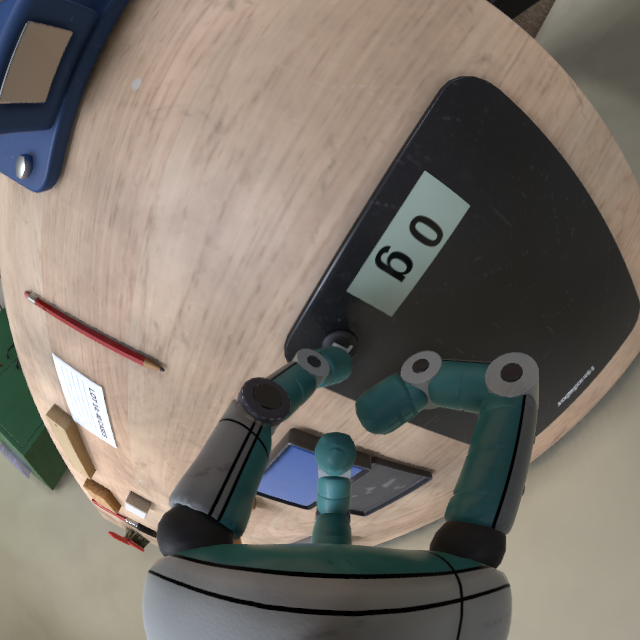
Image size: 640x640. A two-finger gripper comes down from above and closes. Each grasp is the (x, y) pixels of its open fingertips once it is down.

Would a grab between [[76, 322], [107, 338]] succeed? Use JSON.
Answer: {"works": false, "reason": "too_narrow"}

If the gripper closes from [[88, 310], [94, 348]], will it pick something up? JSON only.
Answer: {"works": true}

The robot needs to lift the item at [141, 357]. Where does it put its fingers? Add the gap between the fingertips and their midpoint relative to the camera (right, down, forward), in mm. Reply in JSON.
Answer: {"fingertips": [[76, 311], [82, 335]], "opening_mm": 23, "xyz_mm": [-191, 3, 160]}

